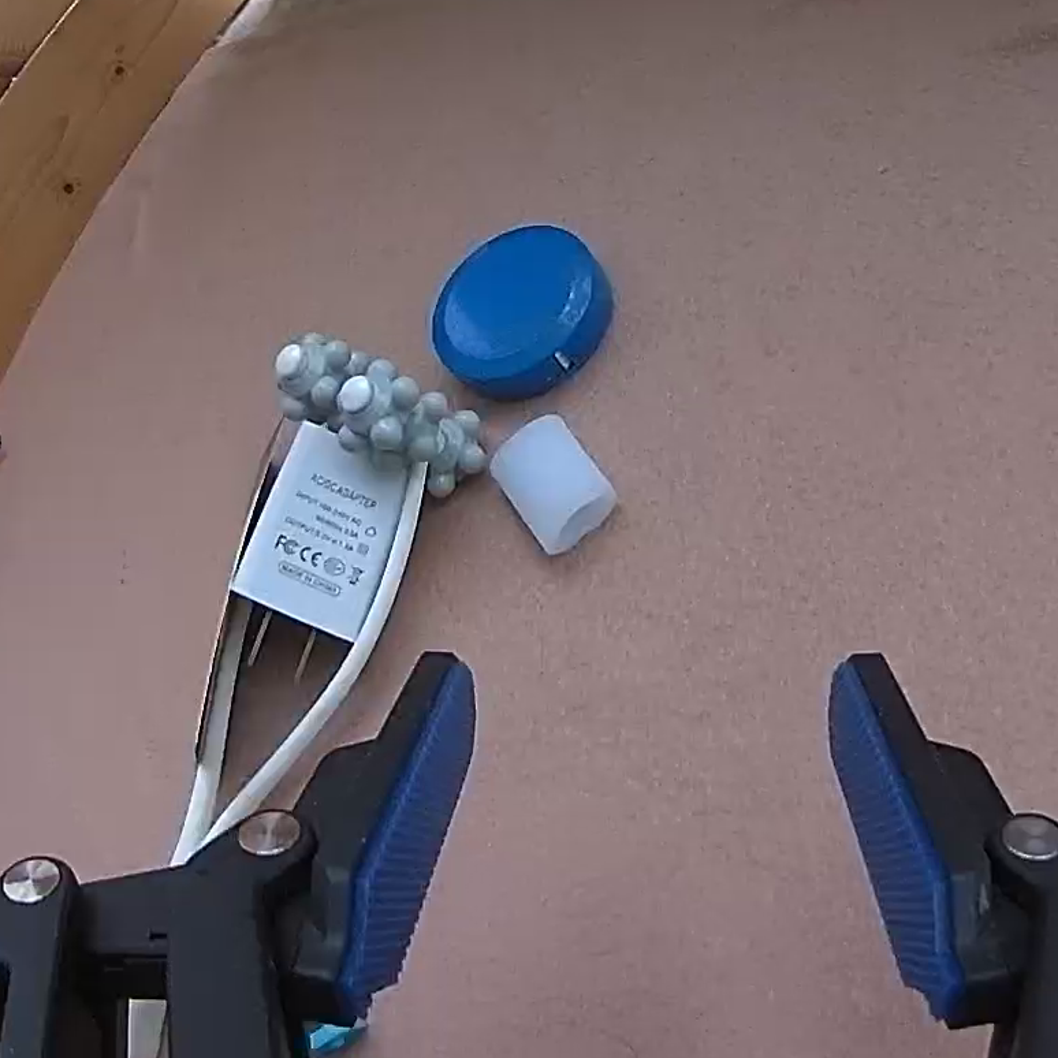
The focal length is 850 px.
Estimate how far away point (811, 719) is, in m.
0.164
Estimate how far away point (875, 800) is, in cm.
9.0
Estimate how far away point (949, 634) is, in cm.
16.1
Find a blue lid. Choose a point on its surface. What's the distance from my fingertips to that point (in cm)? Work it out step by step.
Where the fingertips would meet: pixel (654, 687), depth: about 12.9 cm
Blue lid: pixel (518, 317), depth: about 21.8 cm
Forward = object depth - fingertip depth = 21.8 - 12.9 = 8.9 cm
Right of the fingertips: about -3.5 cm
Down from the fingertips: about -7.3 cm
Total distance = sqrt(forward^2 + right^2 + down^2) = sqrt(8.9^2 + (-3.5)^2 + (-7.3)^2) = 12.0 cm
